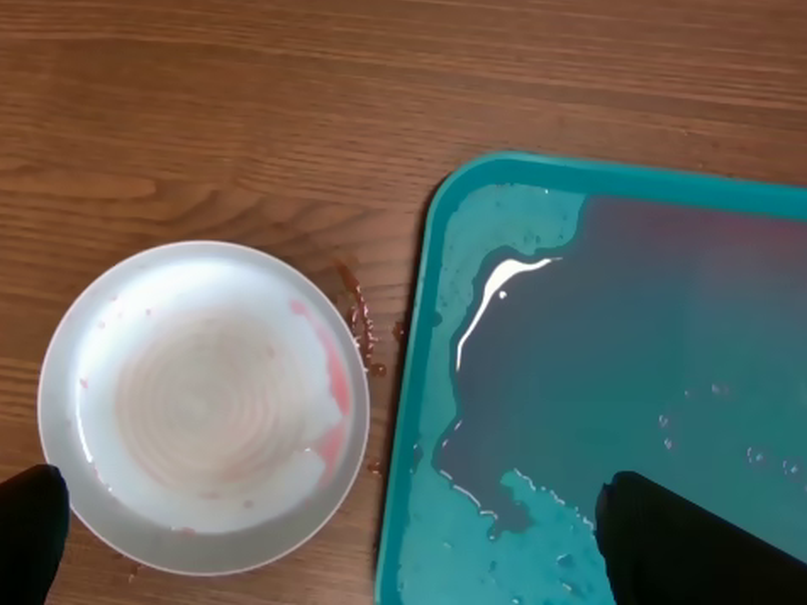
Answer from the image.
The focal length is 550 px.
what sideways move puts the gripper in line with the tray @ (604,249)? Right: 16.0 centimeters.
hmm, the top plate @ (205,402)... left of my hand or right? Left.
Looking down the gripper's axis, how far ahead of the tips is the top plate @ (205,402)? 19.4 centimeters.
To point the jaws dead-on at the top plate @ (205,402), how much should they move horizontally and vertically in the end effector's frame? Left: 7.6 centimeters, down: 12.4 centimeters.
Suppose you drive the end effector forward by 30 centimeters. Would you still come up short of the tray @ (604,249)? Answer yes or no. No.
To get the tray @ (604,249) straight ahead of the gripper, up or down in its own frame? Down.
